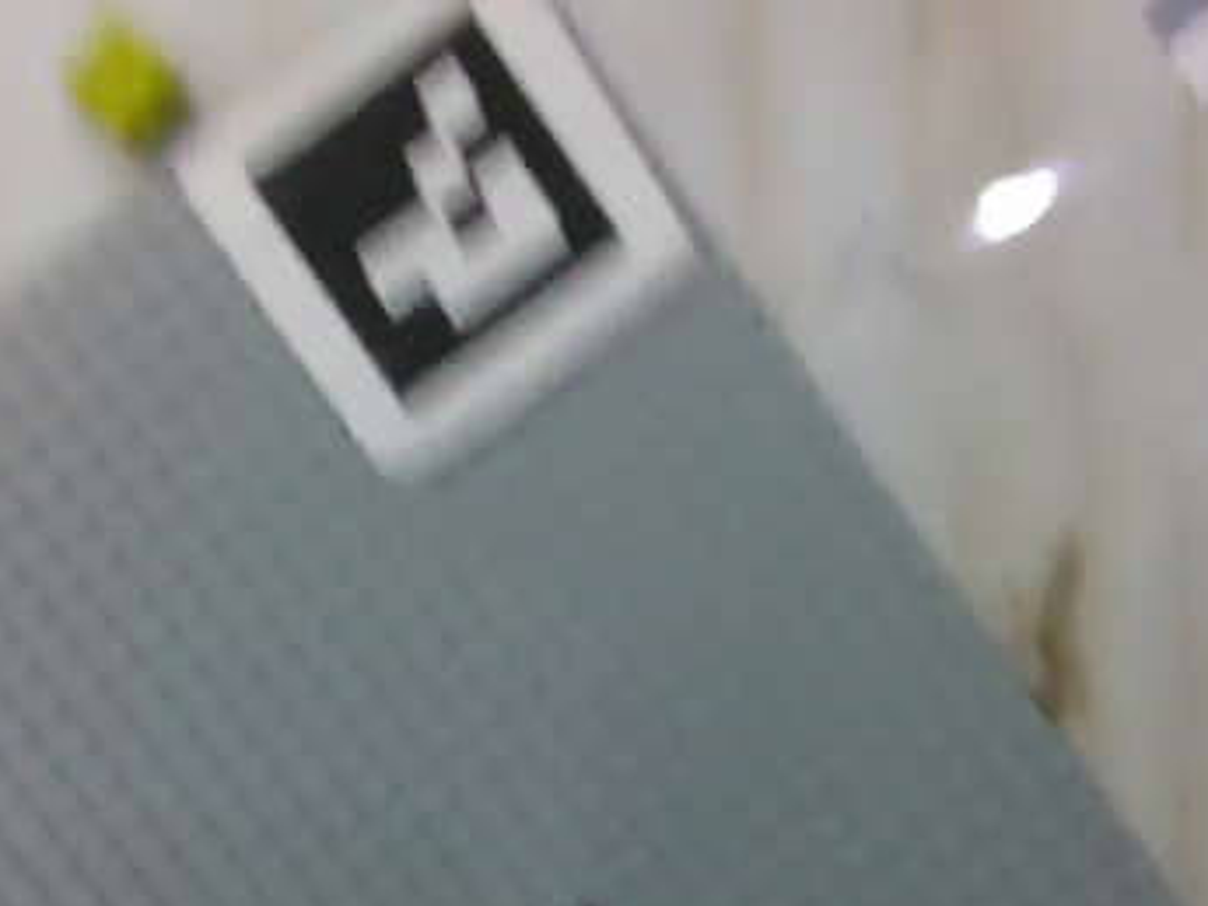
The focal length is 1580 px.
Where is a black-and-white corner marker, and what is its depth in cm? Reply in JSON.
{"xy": [428, 197], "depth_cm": 28.4}
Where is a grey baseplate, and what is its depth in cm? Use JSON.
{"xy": [124, 736], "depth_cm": 29.2}
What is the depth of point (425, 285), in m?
0.285
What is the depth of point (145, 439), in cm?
28.9
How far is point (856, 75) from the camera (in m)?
0.286
